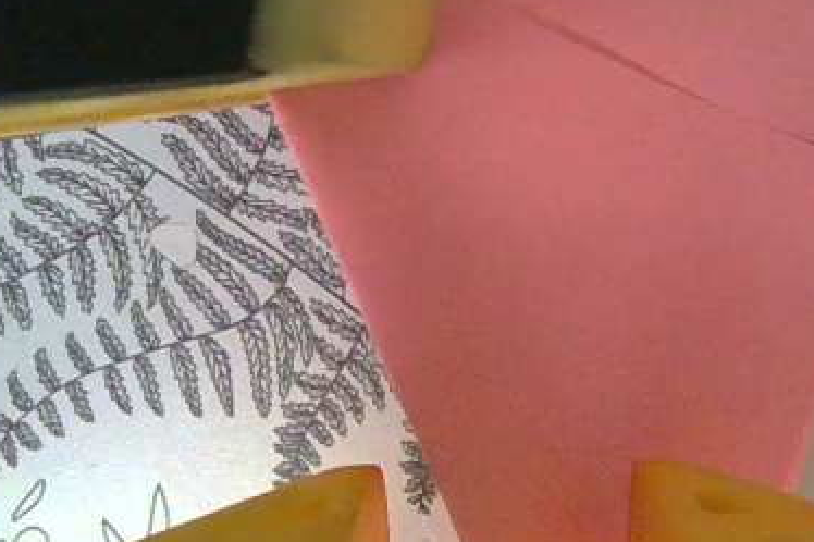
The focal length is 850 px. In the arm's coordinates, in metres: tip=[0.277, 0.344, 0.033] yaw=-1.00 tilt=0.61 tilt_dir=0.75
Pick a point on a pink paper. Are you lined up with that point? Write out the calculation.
Pink paper: at (601, 268)
Going straight down, the gripper lands at: (521, 482)
Gap right in the picture ≈ 0.011 m
Gap up in the picture ≈ 0.027 m
Picture right, in the arm's axes = (cos(yaw), sin(yaw)) = (cos(-1.00), sin(-1.00)) = (0.540, -0.841)
Picture up, in the arm's axes = (-sin(yaw), cos(yaw)) = (0.841, 0.540)
Move = gap right · picture right + gap up · picture up = 0.011 · (0.540, -0.841) + 0.027 · (0.841, 0.540) = (0.029, 0.005) m
Goal = tip + move = (0.277, 0.344) + (0.029, 0.005) = (0.306, 0.349) m
Distance to move = √(0.029² + 0.005²) = 0.029 m
Lined up (within 0.02 m)? 0.029 ≥ 0.02, so no
